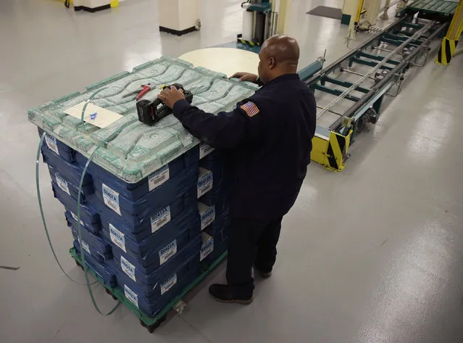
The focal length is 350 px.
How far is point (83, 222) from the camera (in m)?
2.448
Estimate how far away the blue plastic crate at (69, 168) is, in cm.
222.1
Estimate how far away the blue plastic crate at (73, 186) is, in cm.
233.6
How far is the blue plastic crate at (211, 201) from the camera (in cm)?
252.9
